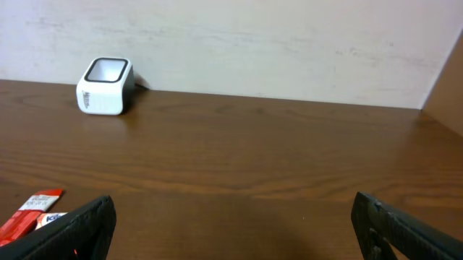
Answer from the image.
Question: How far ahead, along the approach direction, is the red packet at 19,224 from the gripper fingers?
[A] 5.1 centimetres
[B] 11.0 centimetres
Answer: [B] 11.0 centimetres

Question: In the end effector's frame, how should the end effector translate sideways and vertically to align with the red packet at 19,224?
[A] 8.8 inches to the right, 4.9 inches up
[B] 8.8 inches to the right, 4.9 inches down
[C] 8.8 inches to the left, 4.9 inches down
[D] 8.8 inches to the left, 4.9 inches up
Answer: [C] 8.8 inches to the left, 4.9 inches down

